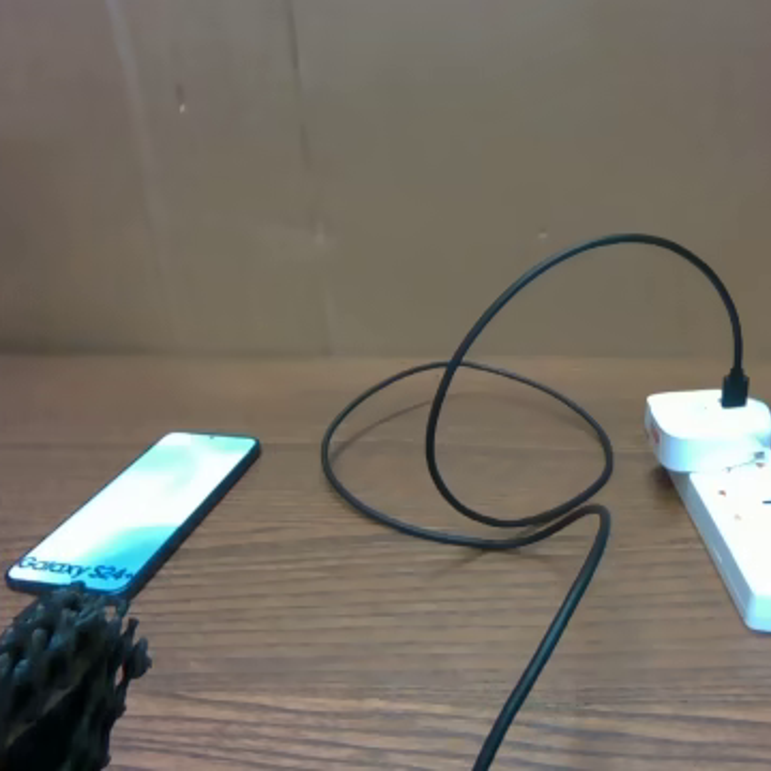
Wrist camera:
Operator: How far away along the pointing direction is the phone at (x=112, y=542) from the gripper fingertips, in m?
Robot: 0.245 m
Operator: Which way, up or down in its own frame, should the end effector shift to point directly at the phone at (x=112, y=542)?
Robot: down
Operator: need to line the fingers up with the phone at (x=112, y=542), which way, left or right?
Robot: left
